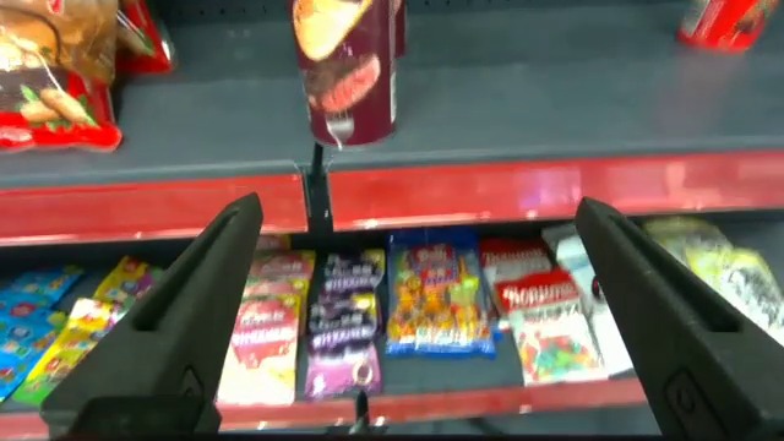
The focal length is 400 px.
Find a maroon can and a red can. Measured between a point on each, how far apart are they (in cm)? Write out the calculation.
Maroon can: at (344, 28), depth ≈ 22.7 cm
Red can: at (723, 25), depth ≈ 37.3 cm
Difference across the image ≈ 34.7 cm
Depth difference = 37.3 − 22.7 = 14.6 cm
Straight-line distance = √(difference across the image² + depth difference²) = √(34.7² + 14.6²) = 37.6 cm
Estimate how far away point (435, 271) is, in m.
0.671
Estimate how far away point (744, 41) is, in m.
0.378
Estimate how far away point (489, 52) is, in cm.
39.9
